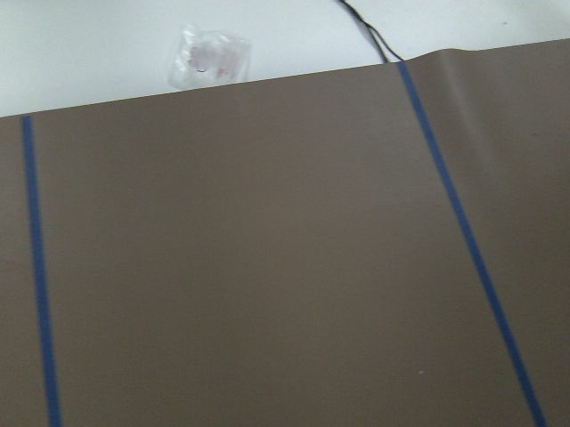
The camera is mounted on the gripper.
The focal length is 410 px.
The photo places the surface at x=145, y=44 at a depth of 22.3 in.
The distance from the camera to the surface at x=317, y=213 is 16.0 in.
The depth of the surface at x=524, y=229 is 16.5 in.
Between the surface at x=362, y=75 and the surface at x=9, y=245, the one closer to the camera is the surface at x=9, y=245.
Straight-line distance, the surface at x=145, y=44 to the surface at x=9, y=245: 13.1 in.
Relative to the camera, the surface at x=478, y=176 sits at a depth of 17.1 in.
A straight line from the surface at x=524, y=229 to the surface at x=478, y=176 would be 2.7 in long.
